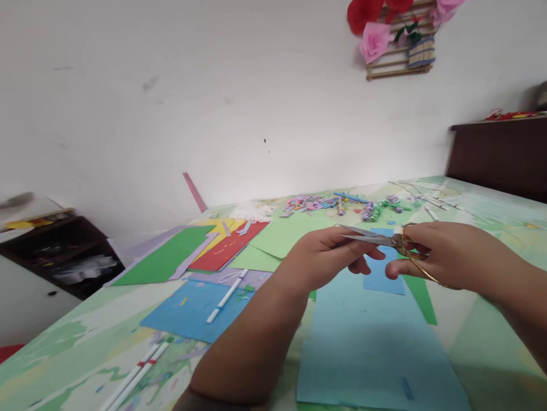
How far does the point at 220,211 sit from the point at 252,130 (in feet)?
1.689

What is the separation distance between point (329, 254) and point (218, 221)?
2.337 ft

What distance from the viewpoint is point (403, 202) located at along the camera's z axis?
0.563m

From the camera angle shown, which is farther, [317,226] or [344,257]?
[317,226]

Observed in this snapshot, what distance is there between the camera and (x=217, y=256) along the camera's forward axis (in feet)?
1.768

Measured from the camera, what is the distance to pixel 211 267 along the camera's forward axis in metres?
0.504

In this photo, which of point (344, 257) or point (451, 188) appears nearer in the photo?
point (344, 257)

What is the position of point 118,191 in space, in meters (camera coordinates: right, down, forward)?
(-0.822, -0.101, 1.155)

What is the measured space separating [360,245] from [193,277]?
47.0cm

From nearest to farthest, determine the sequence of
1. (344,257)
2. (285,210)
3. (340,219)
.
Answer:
(344,257), (340,219), (285,210)

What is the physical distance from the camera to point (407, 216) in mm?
494

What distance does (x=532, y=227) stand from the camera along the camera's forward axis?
31.8 centimetres

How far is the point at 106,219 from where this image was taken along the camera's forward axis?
1.348 m

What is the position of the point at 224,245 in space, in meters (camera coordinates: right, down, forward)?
(-0.144, 0.165, 0.592)

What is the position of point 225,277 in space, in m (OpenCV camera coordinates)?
(-0.107, 0.227, 0.448)

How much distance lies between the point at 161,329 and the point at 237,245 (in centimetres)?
26.2

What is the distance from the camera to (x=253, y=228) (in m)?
0.655

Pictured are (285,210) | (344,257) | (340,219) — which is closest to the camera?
(344,257)

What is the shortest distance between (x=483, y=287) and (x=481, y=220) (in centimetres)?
47.2

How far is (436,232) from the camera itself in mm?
142

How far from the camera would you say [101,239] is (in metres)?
1.474

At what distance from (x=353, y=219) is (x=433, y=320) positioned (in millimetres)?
356

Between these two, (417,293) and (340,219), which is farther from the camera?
(340,219)
